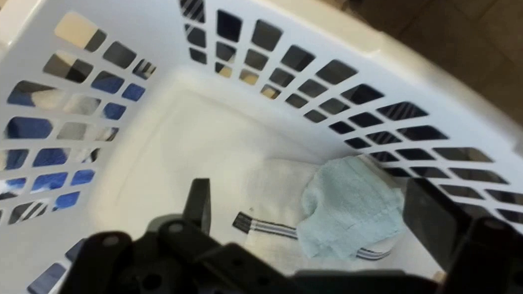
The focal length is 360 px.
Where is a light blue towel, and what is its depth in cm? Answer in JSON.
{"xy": [350, 203], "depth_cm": 45.4}
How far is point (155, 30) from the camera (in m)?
0.375
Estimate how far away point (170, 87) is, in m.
0.505
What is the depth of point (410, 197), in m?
0.157
